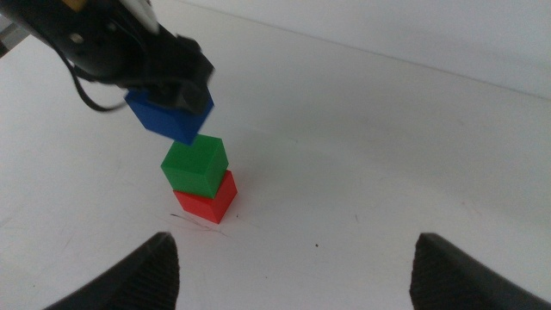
Moving straight along its axis, the tool tip reaches the level of the green block after 11in.
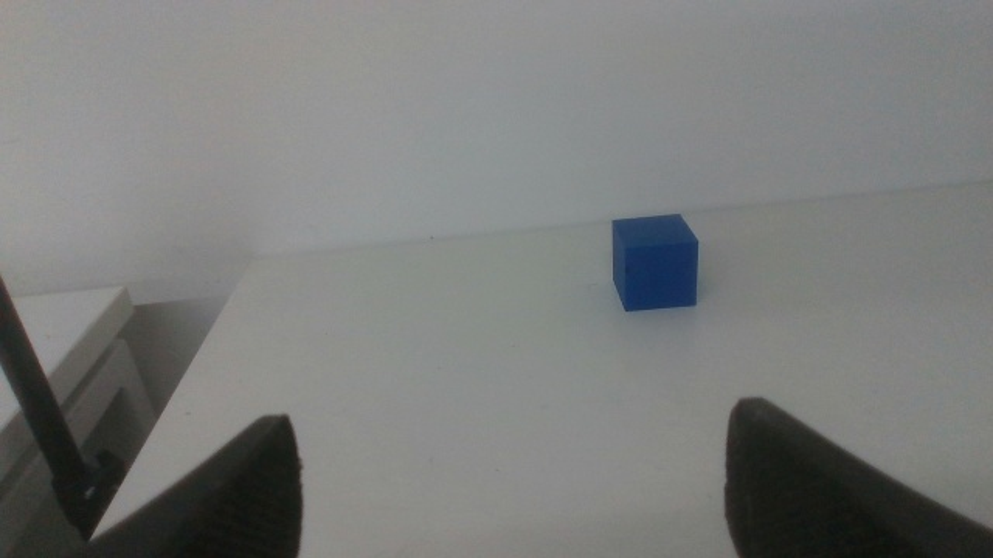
Moving straight along its axis, the tool tip reaches the level of the blue cube after 14in.
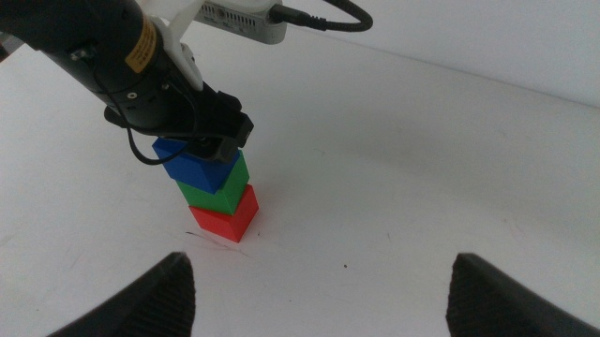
Moving straight along its axis, the tool tip reaches the level of the green block after 11in.
